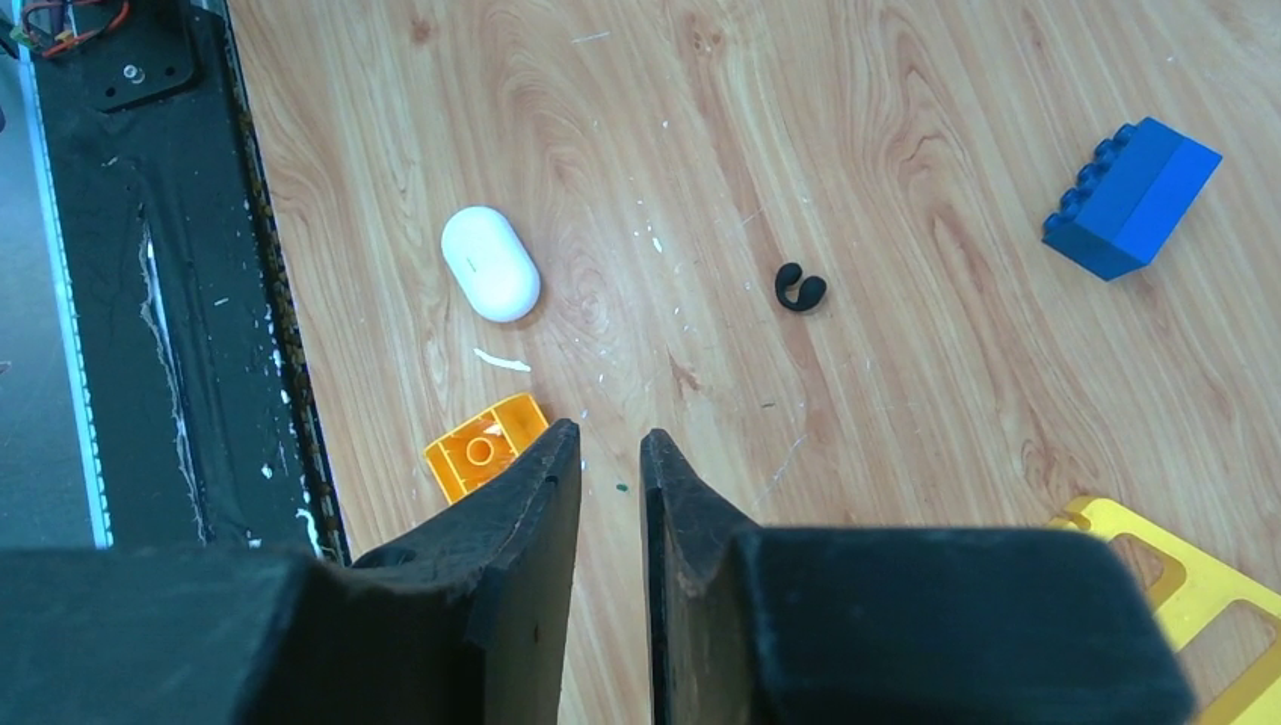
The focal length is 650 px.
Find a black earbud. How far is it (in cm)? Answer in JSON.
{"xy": [811, 290], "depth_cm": 33.4}
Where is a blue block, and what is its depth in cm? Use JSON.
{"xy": [1109, 227], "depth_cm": 30.2}
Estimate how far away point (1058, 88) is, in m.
0.344
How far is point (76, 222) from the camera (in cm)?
39.0
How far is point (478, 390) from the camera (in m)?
0.356
